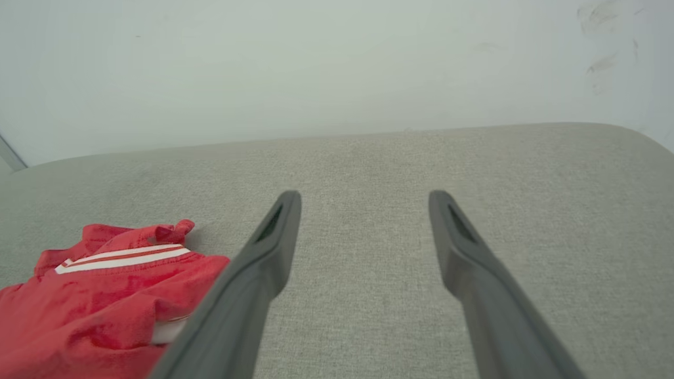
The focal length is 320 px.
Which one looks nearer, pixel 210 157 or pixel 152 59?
pixel 210 157

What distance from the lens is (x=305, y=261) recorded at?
0.959 ft

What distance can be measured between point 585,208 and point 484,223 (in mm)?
104

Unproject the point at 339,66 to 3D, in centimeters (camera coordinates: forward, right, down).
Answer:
(60.2, 0.5, -23.5)

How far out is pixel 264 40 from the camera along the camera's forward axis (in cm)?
59.6

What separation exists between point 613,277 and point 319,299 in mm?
235

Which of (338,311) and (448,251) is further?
(338,311)

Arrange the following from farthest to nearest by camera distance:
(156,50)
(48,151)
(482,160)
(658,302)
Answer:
(48,151)
(156,50)
(482,160)
(658,302)

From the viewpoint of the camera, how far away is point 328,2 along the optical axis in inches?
21.25

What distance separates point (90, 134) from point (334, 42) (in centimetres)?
65.3

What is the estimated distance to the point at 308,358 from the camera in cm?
22.9

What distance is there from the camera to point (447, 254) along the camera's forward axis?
0.09m

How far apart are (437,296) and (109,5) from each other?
0.75 metres

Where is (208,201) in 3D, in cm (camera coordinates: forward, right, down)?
(39.4, -15.3, 1.4)

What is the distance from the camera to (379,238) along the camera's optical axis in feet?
0.98

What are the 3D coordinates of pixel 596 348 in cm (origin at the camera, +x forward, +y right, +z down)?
(20.0, 17.5, 10.8)

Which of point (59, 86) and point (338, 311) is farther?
point (59, 86)

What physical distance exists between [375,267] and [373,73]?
437mm

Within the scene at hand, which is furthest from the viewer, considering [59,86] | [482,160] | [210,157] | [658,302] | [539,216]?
[59,86]

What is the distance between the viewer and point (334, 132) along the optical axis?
0.69 meters

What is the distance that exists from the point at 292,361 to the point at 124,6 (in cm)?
69.4

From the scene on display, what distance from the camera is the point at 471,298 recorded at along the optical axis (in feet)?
0.24

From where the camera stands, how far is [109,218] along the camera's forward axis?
1.314 ft
